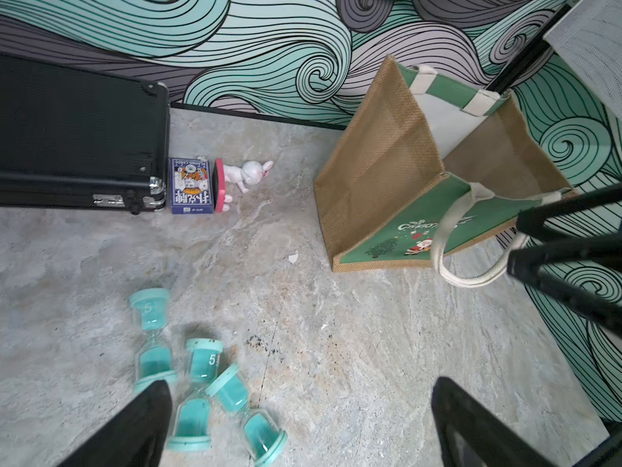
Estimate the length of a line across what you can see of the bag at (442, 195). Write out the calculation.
Real size ~ 29.3 cm
Endpoints: (342, 137), (502, 230)
Size in the image = sqrt((502 - 342)**2 + (230 - 137)**2) = 185 px
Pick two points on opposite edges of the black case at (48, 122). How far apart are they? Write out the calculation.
Real size ~ 19.8 cm
Endpoints: (44, 206), (52, 64)
Size in the image = sqrt((52 - 44)**2 + (206 - 64)**2) = 142 px
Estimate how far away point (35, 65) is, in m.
0.36
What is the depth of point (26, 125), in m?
0.32
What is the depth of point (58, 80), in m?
0.36
